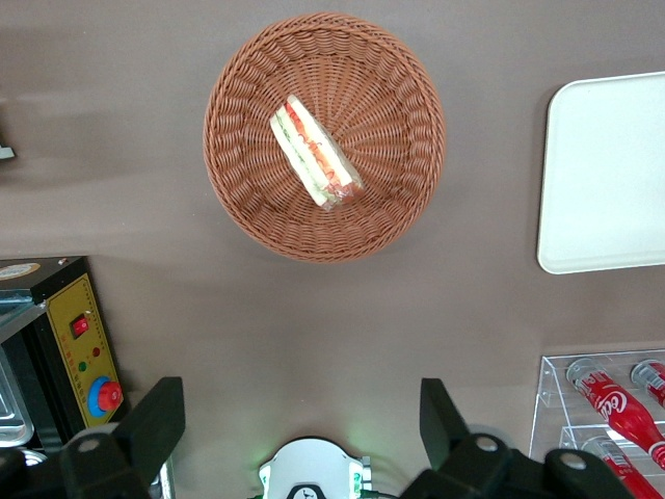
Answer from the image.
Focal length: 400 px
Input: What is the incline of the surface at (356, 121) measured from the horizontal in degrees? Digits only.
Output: 3
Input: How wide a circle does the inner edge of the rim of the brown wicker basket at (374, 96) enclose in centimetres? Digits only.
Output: 27.2
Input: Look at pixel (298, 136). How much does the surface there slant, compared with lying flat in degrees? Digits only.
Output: 45
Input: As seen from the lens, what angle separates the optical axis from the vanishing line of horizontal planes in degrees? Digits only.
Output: 70
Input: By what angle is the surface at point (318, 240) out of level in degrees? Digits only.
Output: 55
